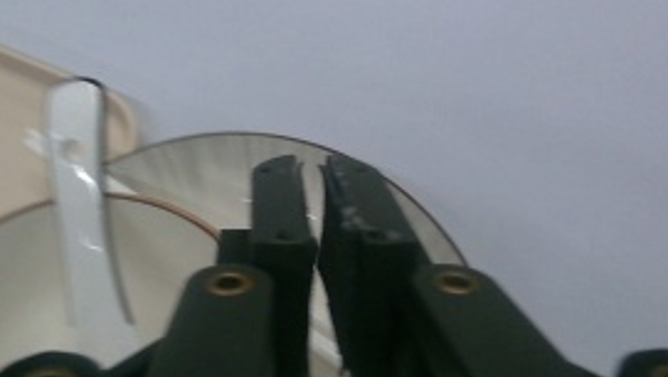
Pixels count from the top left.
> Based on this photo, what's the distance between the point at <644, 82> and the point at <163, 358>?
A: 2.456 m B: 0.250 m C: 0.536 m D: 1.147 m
B
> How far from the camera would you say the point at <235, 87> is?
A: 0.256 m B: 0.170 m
A
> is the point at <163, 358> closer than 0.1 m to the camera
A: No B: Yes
B
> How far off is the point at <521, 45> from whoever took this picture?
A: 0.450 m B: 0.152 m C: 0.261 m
C
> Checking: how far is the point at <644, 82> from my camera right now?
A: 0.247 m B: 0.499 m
A
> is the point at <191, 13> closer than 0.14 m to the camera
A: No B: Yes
A
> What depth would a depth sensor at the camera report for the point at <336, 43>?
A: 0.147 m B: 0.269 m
B
